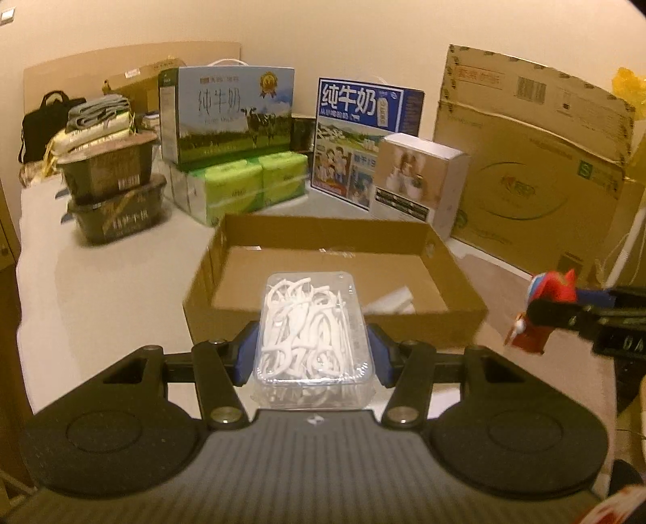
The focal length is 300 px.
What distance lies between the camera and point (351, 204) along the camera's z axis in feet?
2.241

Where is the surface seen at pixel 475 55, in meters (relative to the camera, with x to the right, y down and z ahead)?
(0.307, -0.382, 0.419)

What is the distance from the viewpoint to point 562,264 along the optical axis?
43.7cm

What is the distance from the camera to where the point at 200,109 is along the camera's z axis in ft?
1.570

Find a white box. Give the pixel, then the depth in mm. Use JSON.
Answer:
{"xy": [420, 181], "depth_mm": 466}

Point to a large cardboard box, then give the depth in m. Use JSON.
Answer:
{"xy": [537, 173], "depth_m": 0.421}

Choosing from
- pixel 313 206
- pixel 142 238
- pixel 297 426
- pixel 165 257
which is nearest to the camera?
pixel 297 426

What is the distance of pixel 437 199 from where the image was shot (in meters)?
0.456

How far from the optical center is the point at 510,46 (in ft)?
2.368

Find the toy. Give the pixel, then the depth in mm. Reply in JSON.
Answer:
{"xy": [553, 290], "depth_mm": 163}

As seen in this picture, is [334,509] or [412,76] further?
[412,76]

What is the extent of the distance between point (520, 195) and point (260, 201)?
518 mm

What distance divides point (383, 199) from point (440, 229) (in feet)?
0.400

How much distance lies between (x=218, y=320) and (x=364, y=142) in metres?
0.480

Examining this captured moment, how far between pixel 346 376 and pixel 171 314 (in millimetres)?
300

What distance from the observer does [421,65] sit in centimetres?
99.1

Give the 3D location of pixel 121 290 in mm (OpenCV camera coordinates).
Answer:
(-281, 50, 371)

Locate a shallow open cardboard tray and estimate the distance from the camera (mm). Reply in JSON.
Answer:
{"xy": [424, 330], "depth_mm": 309}

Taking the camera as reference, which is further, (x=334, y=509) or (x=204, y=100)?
(x=204, y=100)

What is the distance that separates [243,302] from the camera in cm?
38.2

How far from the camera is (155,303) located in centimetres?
36.0
